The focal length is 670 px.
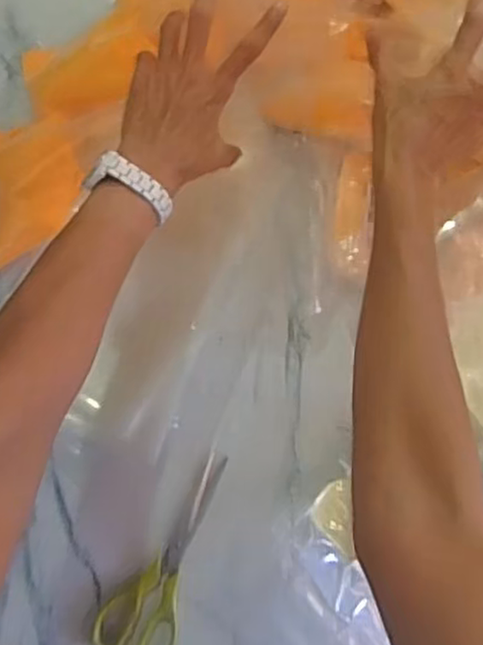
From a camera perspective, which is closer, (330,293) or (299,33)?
(299,33)

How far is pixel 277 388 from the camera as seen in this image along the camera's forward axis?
1.977 feet

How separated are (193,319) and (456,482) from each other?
288 mm

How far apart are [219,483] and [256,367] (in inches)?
4.06

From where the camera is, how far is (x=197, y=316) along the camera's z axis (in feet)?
1.958

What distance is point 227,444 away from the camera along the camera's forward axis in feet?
1.970

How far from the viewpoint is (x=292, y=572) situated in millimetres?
595

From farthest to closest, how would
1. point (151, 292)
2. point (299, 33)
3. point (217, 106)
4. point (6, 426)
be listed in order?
point (151, 292), point (299, 33), point (217, 106), point (6, 426)

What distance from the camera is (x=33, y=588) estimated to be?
1.950ft

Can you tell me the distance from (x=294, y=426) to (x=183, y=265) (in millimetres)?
170

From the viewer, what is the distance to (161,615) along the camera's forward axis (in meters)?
0.601

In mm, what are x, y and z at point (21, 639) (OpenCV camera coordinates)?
(-182, 257, 592)

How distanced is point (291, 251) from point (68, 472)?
26.8cm

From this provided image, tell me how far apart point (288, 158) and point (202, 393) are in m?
0.218

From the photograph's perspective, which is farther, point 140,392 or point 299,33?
point 140,392

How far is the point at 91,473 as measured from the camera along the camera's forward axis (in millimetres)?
588

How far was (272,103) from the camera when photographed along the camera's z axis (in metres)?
0.550

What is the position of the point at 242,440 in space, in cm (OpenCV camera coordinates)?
(0.0, 9.9, 60.1)

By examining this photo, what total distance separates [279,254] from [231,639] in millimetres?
327

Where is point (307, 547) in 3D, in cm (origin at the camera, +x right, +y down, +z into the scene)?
(5.5, 18.4, 59.2)

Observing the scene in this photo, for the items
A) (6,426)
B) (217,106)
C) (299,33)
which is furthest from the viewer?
(299,33)

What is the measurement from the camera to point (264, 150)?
0.566m

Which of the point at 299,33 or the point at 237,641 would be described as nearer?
the point at 299,33
